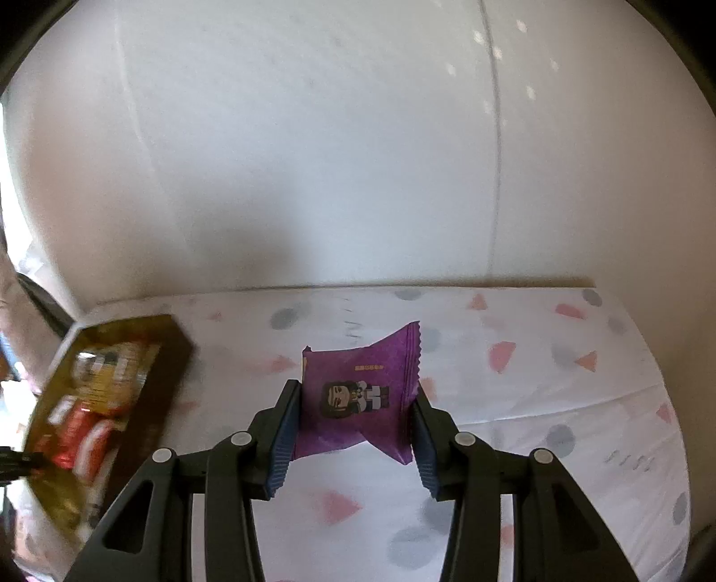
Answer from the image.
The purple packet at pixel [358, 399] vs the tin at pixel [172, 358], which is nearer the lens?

The purple packet

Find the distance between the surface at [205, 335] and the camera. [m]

0.306 m

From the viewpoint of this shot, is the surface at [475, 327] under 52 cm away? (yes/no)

Yes

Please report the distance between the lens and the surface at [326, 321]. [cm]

29.4 cm

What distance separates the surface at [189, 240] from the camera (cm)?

34.6 cm

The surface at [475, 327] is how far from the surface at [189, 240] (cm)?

39.5 cm

